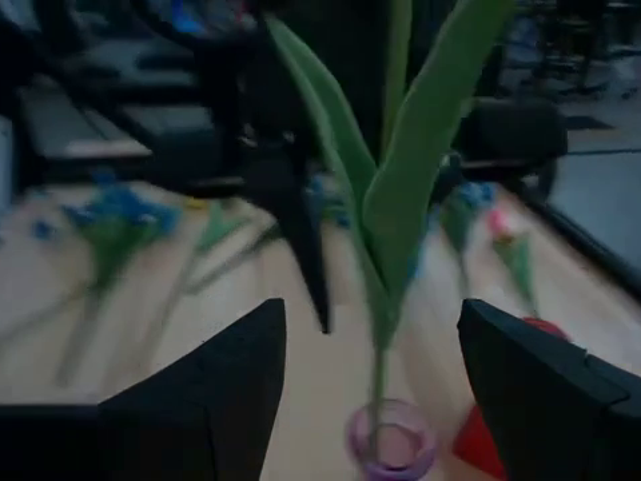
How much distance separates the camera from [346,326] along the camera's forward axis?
0.413m

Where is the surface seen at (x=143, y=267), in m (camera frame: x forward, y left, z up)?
(0.491, 0.196, -0.031)

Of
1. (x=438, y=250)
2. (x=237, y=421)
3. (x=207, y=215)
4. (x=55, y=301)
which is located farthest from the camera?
(x=207, y=215)

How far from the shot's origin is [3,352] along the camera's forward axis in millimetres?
386

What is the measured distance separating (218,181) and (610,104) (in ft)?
15.901

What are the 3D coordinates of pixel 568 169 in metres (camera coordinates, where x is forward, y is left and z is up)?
(2.733, -1.599, 0.461)

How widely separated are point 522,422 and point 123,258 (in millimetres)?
493

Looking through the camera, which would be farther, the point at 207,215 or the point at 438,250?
the point at 207,215

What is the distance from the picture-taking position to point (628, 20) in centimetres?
380.4

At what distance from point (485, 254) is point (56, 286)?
48.0cm

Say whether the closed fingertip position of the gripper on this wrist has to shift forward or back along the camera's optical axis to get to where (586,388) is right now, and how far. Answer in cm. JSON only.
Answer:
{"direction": "back", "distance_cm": 4.6}

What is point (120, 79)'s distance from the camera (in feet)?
3.164

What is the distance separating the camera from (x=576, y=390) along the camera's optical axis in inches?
2.46

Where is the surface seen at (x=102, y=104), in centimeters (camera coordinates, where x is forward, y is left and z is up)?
(62.2, 30.7, 19.1)

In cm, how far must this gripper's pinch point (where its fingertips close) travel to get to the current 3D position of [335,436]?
24.3

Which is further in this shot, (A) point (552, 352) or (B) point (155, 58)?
(B) point (155, 58)

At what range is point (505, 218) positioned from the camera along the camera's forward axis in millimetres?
527

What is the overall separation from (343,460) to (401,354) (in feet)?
0.368

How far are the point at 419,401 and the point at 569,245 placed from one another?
32.6cm

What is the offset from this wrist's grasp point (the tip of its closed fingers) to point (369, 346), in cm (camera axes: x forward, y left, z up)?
(28.3, -3.0, -7.7)

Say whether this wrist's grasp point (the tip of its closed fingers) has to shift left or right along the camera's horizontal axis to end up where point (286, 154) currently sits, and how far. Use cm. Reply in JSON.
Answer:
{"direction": "left", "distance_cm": 3.0}

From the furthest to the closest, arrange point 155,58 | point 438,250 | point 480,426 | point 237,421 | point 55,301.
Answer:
point 155,58
point 438,250
point 55,301
point 480,426
point 237,421

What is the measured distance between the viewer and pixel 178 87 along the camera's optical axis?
0.981m

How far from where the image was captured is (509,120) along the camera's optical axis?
0.576 feet

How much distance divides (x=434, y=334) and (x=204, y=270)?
256 mm

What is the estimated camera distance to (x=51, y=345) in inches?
15.50

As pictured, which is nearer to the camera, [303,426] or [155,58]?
[303,426]
